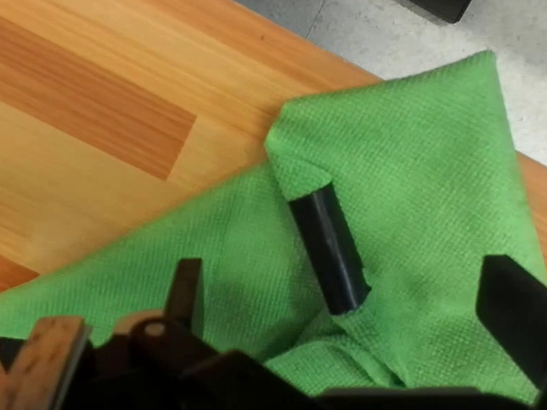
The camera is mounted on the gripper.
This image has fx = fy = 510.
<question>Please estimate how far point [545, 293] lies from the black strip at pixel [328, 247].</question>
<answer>It comes to 0.086 metres.</answer>
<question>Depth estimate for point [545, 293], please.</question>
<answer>Roughly 0.131 metres from the viewpoint.</answer>
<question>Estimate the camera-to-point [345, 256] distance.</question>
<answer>Roughly 0.204 metres from the viewpoint.</answer>
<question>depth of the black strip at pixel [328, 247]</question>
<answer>0.202 metres from the camera.</answer>
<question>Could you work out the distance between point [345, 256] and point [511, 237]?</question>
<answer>It's about 0.065 metres.</answer>
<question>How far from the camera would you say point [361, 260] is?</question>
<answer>I'd say 0.211 metres.</answer>
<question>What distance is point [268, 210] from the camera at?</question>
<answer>Around 0.216 metres.</answer>
